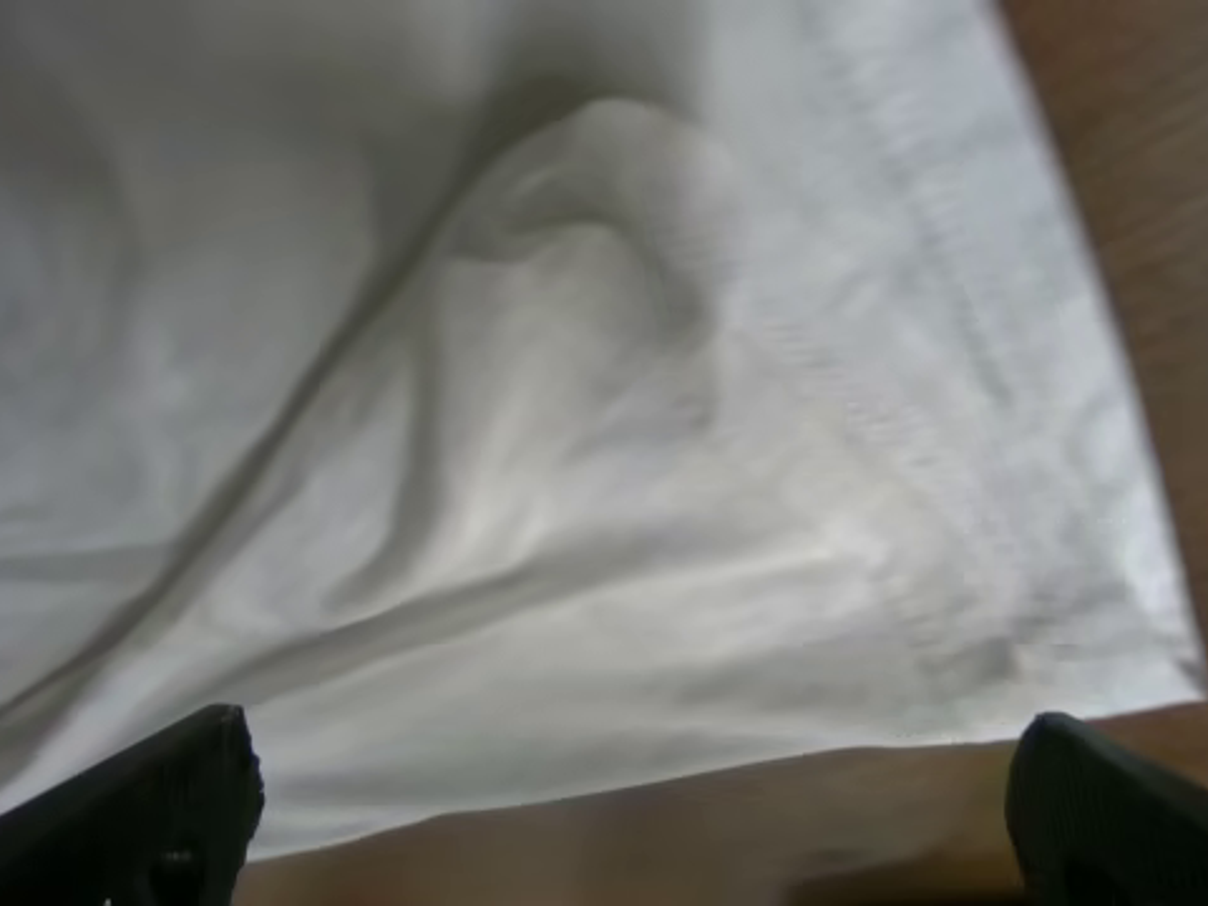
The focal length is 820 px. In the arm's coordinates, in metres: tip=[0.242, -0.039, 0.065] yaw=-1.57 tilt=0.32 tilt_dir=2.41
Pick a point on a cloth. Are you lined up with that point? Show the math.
Cloth: pixel (486, 393)
Spot straight below the gripper: (725, 393)
Gap right in the image ≈ -0.049 m
Gap up in the image ≈ -0.008 m
Image right, in the arm's axes = (cos(yaw), sin(yaw)) = (cos(-1.57), sin(-1.57)) = (0.001, -1.000)
Image up, in the arm's axes = (-sin(yaw), cos(yaw)) = (1.000, 0.001)
Move = gap right × image right + gap up × image up = -0.049 × (0.001, -1.000) + (-0.008) × (1.000, 0.001) = (-0.008, 0.049) m
Goal = tip + move = (0.242, -0.039) + (-0.008, 0.049) = (0.234, 0.010) m
Length of the move = √((-0.008)² + 0.049²) = 0.050 m
Lined up (within 0.02 m)? 0.050 ≥ 0.02, so no
